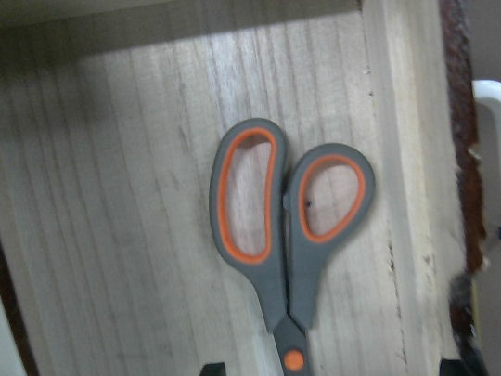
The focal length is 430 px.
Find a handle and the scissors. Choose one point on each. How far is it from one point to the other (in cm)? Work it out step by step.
Handle: at (263, 266), depth ≈ 20.8 cm
Scissors: at (285, 269), depth ≈ 21.1 cm
Difference in the image plane ≈ 1.1 cm
Depth difference = 21.1 - 20.8 = 0.3 cm
Distance = √(difference in the image plane² + depth difference²) = √(1.1² + 0.3²) = 1.1 cm
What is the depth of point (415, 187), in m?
0.175
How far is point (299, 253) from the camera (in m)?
0.208
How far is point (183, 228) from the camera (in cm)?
21.4
